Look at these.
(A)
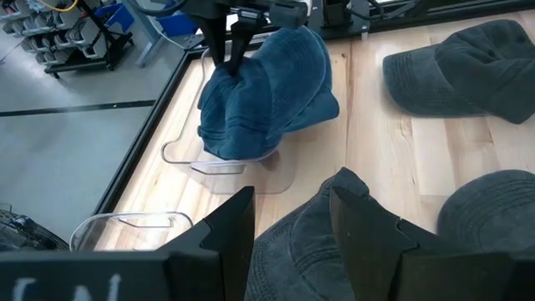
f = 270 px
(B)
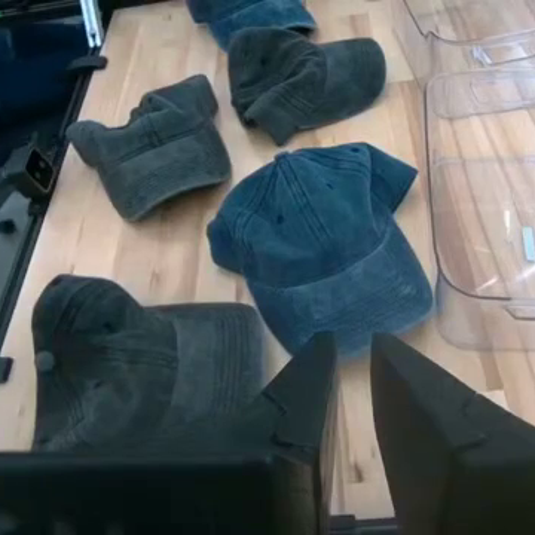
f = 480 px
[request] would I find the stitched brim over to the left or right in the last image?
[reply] right
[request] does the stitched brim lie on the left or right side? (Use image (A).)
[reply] right
